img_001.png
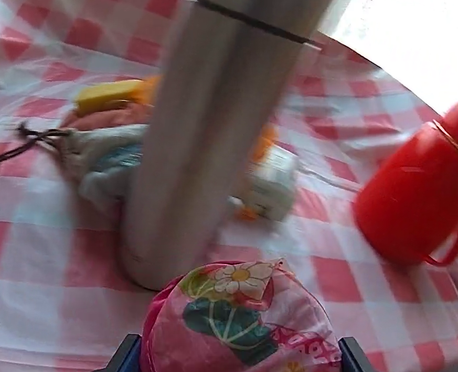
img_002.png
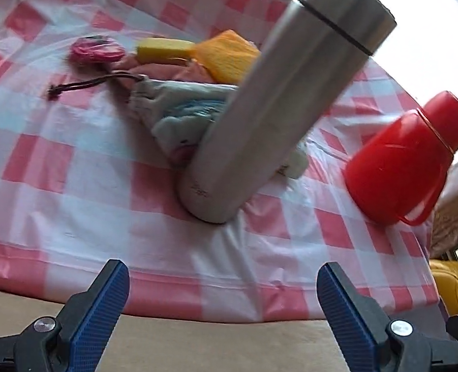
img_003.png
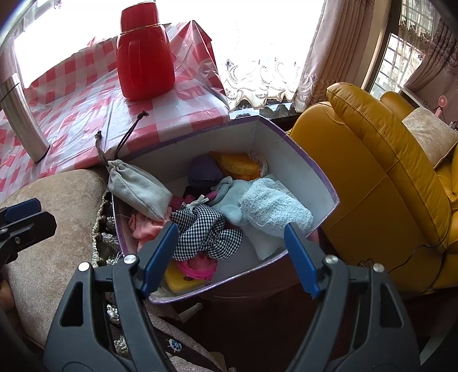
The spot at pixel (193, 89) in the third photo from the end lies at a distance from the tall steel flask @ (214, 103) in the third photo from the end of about 0.011 meters.
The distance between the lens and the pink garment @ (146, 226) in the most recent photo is 0.201 meters.
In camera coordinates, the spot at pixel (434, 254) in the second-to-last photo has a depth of 1.343 meters.
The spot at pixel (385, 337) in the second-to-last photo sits 0.067 meters from the camera.
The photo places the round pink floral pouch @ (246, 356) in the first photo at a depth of 0.085 meters.
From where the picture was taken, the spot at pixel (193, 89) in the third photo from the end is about 0.136 meters away.
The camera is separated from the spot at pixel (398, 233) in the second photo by 0.456 meters.
